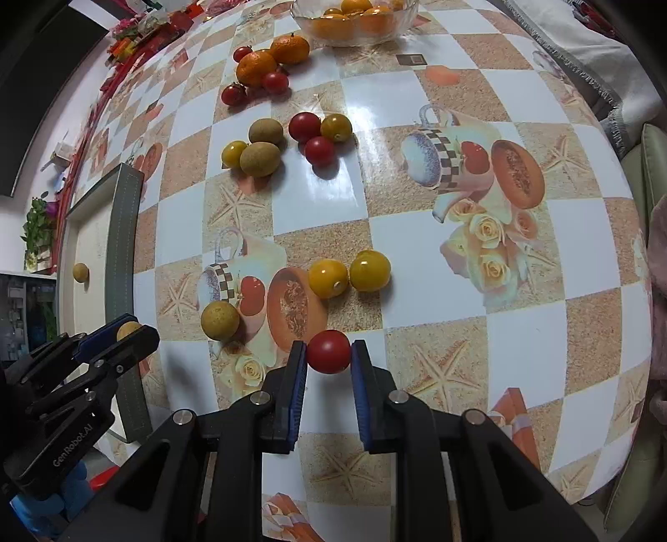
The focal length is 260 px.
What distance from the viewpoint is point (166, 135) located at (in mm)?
212

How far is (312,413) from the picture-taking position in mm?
149

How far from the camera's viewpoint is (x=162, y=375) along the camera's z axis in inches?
7.30

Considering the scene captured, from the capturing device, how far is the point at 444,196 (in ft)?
0.45

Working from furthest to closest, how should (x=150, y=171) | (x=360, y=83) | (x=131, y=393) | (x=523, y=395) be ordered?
(x=150, y=171) → (x=131, y=393) → (x=360, y=83) → (x=523, y=395)

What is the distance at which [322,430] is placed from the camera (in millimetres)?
146

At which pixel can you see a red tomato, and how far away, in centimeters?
[329, 351], 11.1 centimeters

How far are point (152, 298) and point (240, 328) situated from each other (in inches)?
4.11

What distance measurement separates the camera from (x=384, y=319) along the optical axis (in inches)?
5.60

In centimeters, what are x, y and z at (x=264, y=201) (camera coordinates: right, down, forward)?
(-4.4, -5.7, 16.8)

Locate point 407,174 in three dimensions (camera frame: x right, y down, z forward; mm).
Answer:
(50, -68, 144)

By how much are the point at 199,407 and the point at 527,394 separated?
9.40 inches

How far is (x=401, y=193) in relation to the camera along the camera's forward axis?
0.473ft

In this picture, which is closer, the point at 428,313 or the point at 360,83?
the point at 428,313

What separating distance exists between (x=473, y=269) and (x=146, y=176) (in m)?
0.32

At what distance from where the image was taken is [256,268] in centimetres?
16.6

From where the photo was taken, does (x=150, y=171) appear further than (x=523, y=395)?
Yes

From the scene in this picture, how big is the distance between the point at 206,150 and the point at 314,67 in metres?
0.12
